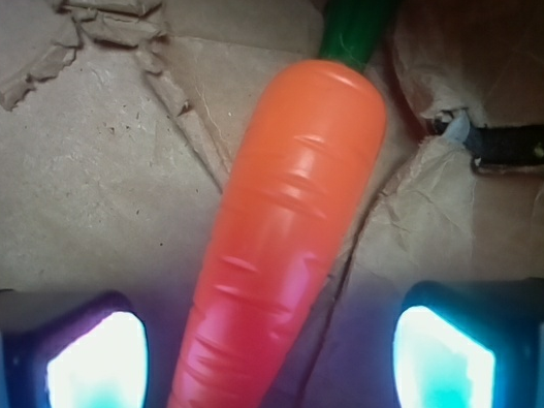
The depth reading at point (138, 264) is 8 cm.
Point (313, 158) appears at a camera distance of 6 cm.
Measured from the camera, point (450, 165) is 9 cm away.
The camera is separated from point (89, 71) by 8 cm.
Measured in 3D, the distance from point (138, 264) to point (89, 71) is 5 cm.
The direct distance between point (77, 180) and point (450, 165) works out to 9 cm.
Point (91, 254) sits 8 cm from the camera.
